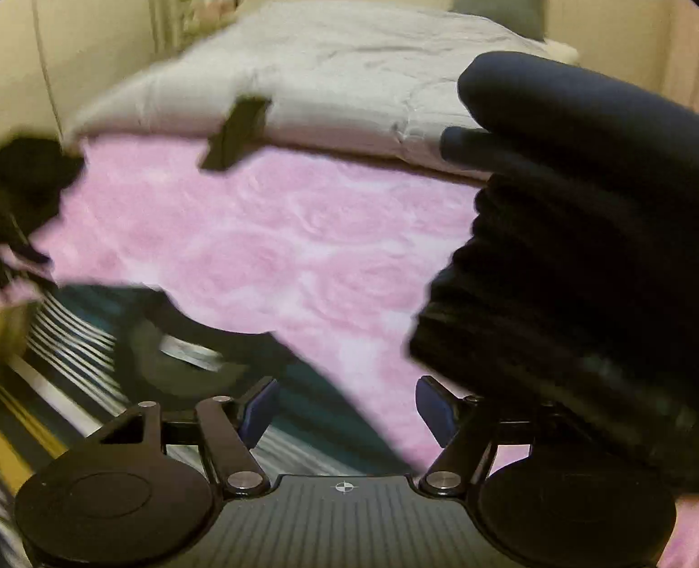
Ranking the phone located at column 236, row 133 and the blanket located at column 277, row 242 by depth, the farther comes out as the phone.
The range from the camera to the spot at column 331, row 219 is 333 millimeters.
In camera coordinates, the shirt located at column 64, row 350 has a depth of 203 millimeters.
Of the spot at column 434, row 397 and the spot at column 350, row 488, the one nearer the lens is the spot at column 350, row 488.
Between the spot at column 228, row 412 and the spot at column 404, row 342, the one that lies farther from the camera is the spot at column 404, row 342.
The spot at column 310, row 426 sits 187 millimeters from the camera.
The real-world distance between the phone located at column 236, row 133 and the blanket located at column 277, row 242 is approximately 272 millimeters.
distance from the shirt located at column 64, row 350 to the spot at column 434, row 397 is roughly 287 millimeters
